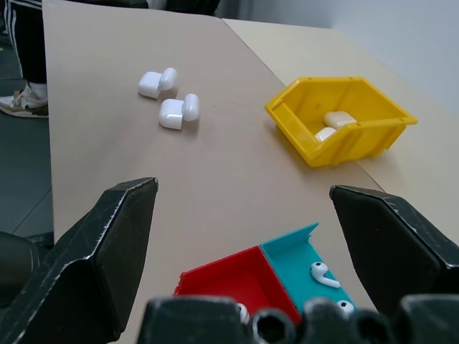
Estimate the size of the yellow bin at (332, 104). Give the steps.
Actual span ≈ 14.7 cm
Edge pixels: (310, 77), (374, 156)
Span in the image = √((374 − 310)² + (156 − 77)²) = 102 px
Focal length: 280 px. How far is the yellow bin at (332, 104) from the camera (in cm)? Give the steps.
Distance from the camera = focal length × actual span / span in the image = 280 × 14.7 / 102 = 40.4 cm
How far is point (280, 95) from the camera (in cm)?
39.1
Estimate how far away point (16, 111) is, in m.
1.156
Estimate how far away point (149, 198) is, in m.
0.092
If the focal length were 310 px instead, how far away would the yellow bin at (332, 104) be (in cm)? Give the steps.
Distance from the camera = focal length × actual span / span in the image = 310 × 14.7 / 102 = 44.7 cm
